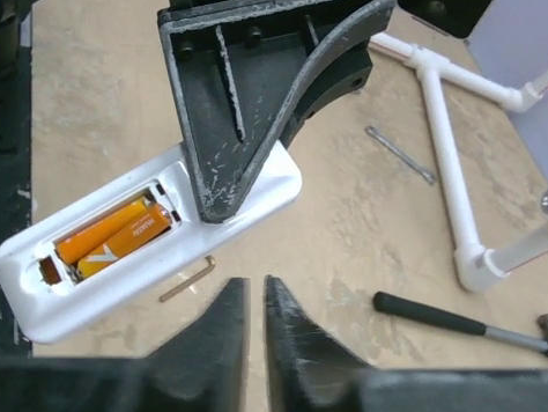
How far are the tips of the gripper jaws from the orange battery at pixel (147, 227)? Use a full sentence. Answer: The orange battery at pixel (147, 227) lies roughly 73 mm from the fingertips.
